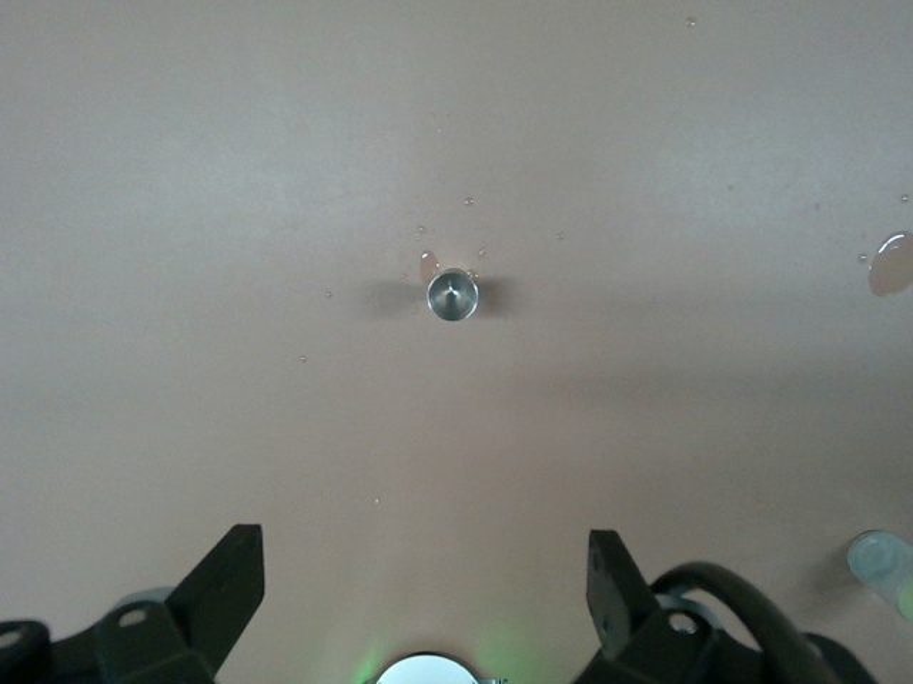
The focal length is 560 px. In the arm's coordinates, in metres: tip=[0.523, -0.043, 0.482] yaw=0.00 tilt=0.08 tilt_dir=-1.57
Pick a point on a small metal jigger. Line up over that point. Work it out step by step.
Small metal jigger: pixel (451, 295)
Where the gripper would land: (452, 329)
Offset right in the picture ≈ 0.002 m
Offset up in the picture ≈ 0.049 m
Picture right, in the arm's axes = (cos(yaw), sin(yaw)) = (cos(0.00), sin(0.00)) = (1.000, 0.000)
Picture up, in the arm's axes = (-sin(yaw), cos(yaw)) = (0.000, 1.000)
Move = offset right × picture right + offset up × picture up = 0.002 × (1.000, 0.000) + 0.049 × (0.000, 1.000) = (0.002, 0.049) m
Goal = tip + move = (0.523, -0.043) + (0.002, 0.049) = (0.525, 0.006) m
Distance to move = √(0.002² + 0.049²) = 0.049 m
Lined up to begin with (within 0.02 m)? 0.049 ≥ 0.02, so no
